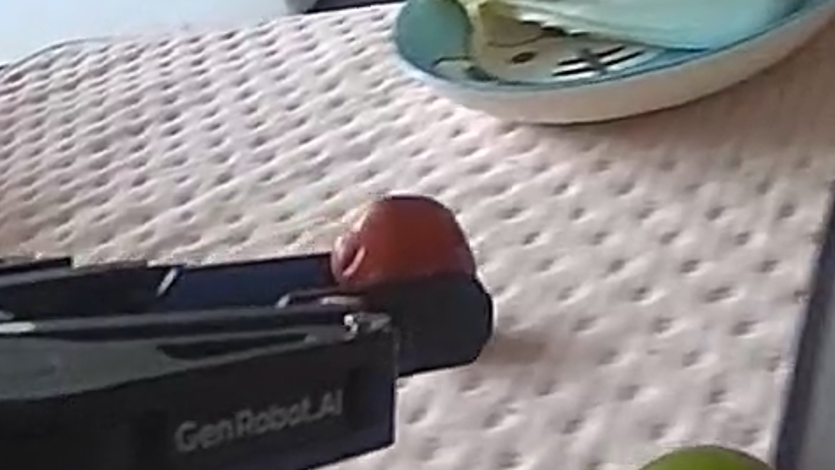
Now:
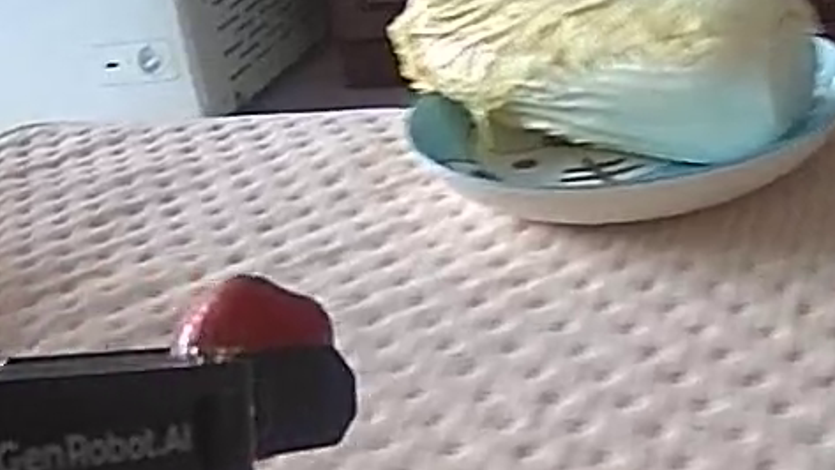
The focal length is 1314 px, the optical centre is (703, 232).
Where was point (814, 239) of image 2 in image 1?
[808, 130]
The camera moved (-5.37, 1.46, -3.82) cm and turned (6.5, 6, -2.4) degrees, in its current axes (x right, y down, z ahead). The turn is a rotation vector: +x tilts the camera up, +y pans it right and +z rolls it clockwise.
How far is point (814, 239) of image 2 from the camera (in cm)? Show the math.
In image 1: (808, 130)
Lens distortion: small
With the camera's turn undone = (808, 130) rotated by (-6.5, -6, 2.4) degrees = (671, 281)
Shift in x = 671 − 814 = -143 px
Pixels from centre = 671 − 703 = -32 px
Depth = (focal length × move right − pixels from centre × move ahead) / shift = (1314 × (-5.37) − (-32) × (-3.82)) / (-143) = (-7056.18 − 122.24) / (-143) = -7178.42 / (-143) = 50.2 cm
